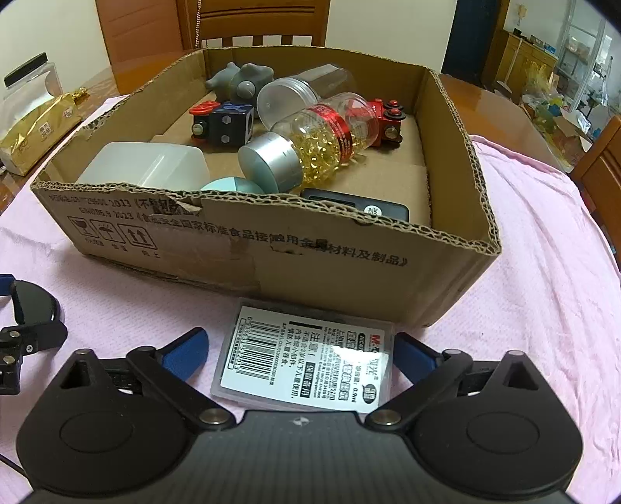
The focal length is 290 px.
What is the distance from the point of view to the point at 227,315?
14.8 centimetres

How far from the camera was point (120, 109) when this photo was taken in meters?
0.17

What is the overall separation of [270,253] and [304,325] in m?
0.05

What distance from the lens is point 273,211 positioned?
9.5 cm

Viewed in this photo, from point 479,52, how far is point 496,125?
3631 millimetres

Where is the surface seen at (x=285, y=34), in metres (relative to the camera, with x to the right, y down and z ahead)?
(-0.039, -0.611, 0.578)

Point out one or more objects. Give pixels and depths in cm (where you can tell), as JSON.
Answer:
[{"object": "flat clear plastic case", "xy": [306, 356]}, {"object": "cardboard box", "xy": [271, 252], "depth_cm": 11.6}]

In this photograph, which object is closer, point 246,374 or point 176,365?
point 176,365

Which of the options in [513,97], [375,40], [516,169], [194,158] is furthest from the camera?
[513,97]

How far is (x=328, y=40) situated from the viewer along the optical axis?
4.848ft

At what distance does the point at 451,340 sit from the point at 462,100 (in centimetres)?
39.5

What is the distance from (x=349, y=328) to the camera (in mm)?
144

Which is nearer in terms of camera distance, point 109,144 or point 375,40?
point 109,144

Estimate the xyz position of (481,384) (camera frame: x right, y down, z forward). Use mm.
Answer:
(61, 40, 77)

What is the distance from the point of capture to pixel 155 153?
14.8cm

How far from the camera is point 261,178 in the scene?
15.6 centimetres

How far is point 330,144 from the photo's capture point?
161 millimetres
